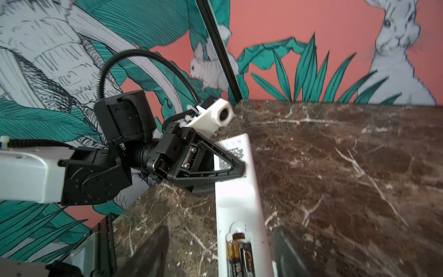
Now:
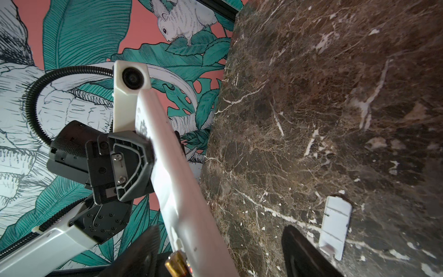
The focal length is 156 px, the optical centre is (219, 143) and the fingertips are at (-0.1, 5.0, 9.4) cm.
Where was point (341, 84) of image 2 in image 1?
[298, 192]
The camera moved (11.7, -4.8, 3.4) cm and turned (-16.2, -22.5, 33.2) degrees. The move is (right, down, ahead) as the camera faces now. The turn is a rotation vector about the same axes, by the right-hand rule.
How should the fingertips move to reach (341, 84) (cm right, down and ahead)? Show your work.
In image 1: (298, 192)
Lens distortion: small
With the camera's turn undone = (298, 192) rotated by (16.2, 22.5, -33.2) degrees = (404, 66)
Shift in x = 404 - 341 = 63 px
Pixels from centre = 404 - 219 = 185 px
Depth = (focal length * move right - pixels from centre * move ahead) / shift = (156 * 11.7 - 185 * 3.4) / 63 = (1825.2 - 629) / 63 = 1196.2 / 63 = 19.0 cm
Right of the camera ~ 14.9 cm
Down from the camera ~ -6.8 cm
Offset = (right, down, depth) - fingertips = (14.9, -6.8, 19.0) - (-0.1, 5.0, 9.4) = (15.0, -11.8, 9.6) cm
Between the fingers? no
